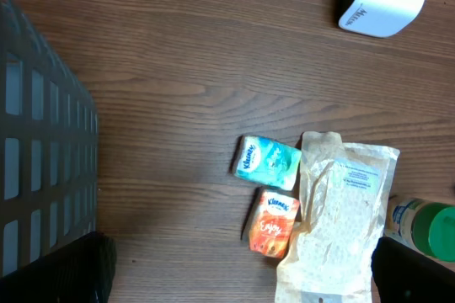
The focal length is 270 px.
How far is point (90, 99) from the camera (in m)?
0.270
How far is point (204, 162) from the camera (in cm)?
34.3
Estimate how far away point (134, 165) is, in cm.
32.7
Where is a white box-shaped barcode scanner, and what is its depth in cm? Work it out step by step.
Location: (376, 18)
Endpoints: (339, 18), (414, 18)
Span in the image = 414 - 339 = 75 px
Physical span: about 9.1 cm
Depth = focal length * physical span / span in the image = 270 * 9.1 / 75 = 32.8 cm
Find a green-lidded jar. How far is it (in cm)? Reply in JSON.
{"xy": [430, 225], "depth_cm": 31.2}
